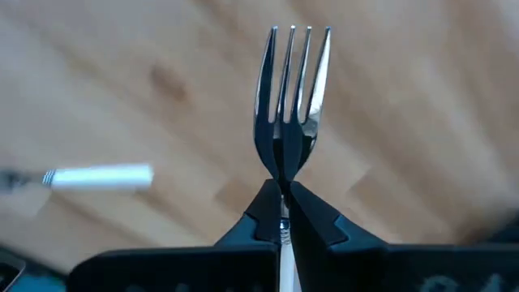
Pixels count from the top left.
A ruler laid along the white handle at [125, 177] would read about 9.5 centimetres.
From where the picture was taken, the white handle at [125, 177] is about 24.6 centimetres away.
